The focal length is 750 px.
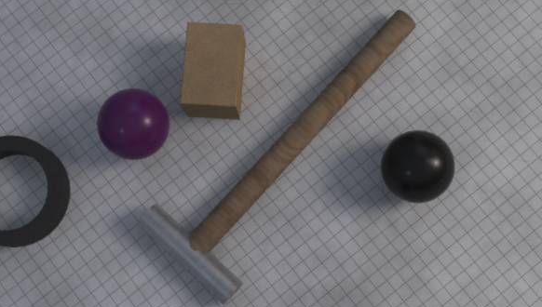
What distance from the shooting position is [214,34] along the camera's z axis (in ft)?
2.268

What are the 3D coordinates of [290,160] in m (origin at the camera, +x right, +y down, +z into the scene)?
(0.018, 0.007, 0.698)

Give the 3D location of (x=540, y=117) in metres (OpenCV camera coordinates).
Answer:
(0.260, -0.034, 0.718)

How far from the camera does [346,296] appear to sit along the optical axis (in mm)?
690

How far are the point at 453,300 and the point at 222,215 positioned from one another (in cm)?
22.9

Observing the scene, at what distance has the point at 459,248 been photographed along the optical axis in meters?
0.696

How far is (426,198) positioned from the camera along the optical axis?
66.1 centimetres

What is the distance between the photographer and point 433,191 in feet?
2.148

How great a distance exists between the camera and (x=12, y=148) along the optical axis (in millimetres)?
703

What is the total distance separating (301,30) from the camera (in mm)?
743

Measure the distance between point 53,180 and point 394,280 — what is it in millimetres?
332

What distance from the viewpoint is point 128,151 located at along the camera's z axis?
0.673 meters

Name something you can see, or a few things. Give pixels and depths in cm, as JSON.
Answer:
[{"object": "ball", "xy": [417, 166], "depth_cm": 64.6}, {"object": "hammer", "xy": [268, 167], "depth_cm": 69.1}, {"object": "box", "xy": [213, 71], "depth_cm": 68.4}]
